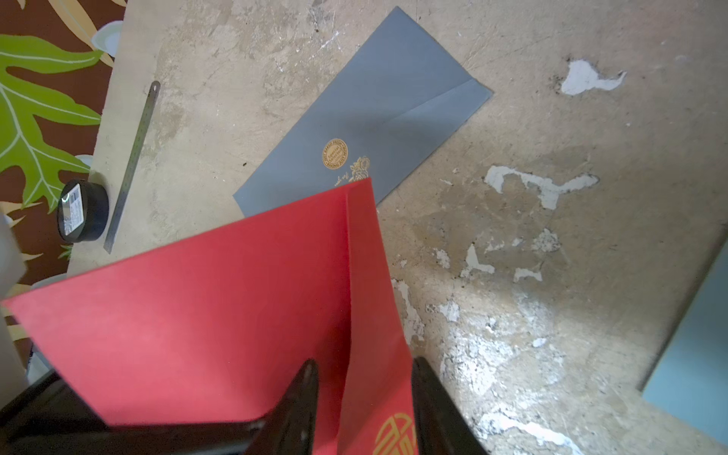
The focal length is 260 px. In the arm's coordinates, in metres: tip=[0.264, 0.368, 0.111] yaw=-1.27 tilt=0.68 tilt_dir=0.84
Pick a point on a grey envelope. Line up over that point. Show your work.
Grey envelope: at (366, 118)
Spot straight below the gripper: (416, 315)
Error right in the image ≈ -0.038 m
Error up in the image ≈ 0.146 m
Image right, in the arm's axes = (cos(yaw), sin(yaw)) = (cos(-1.27), sin(-1.27)) = (0.296, -0.955)
Image up, in the arm's axes = (-sin(yaw), cos(yaw)) = (0.955, 0.296)
Move = error right × image right + error up × image up = -0.038 × (0.296, -0.955) + 0.146 × (0.955, 0.296) = (0.128, 0.080) m
New position = tip + move = (0.264, 0.368) + (0.128, 0.080) = (0.392, 0.448) m
Length of the move = √(0.128² + 0.080²) = 0.151 m
Lined up to begin with (within 0.02 m)? 0.151 ≥ 0.02, so no
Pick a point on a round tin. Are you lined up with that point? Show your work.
Round tin: at (80, 211)
Spot straight below the gripper: (416, 315)
Error right in the image ≈ -0.434 m
Error up in the image ≈ 0.092 m
Image right, in the arm's axes = (cos(yaw), sin(yaw)) = (cos(-1.27), sin(-1.27)) = (0.296, -0.955)
Image up, in the arm's axes = (-sin(yaw), cos(yaw)) = (0.955, 0.296)
Move = error right × image right + error up × image up = -0.434 × (0.296, -0.955) + 0.092 × (0.955, 0.296) = (-0.041, 0.442) m
New position = tip + move = (0.264, 0.368) + (-0.041, 0.442) = (0.223, 0.810) m
Length of the move = √((-0.041)² + 0.442²) = 0.444 m
Lined up (within 0.02 m)? 0.444 ≥ 0.02, so no
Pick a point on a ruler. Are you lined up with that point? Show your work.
Ruler: at (131, 165)
Spot straight below the gripper: (416, 315)
Error right in the image ≈ -0.370 m
Error up in the image ≈ 0.149 m
Image right, in the arm's axes = (cos(yaw), sin(yaw)) = (cos(-1.27), sin(-1.27)) = (0.296, -0.955)
Image up, in the arm's axes = (-sin(yaw), cos(yaw)) = (0.955, 0.296)
Move = error right × image right + error up × image up = -0.370 × (0.296, -0.955) + 0.149 × (0.955, 0.296) = (0.033, 0.397) m
New position = tip + move = (0.264, 0.368) + (0.033, 0.397) = (0.297, 0.765) m
Length of the move = √(0.033² + 0.397²) = 0.398 m
Lined up (within 0.02 m)? 0.398 ≥ 0.02, so no
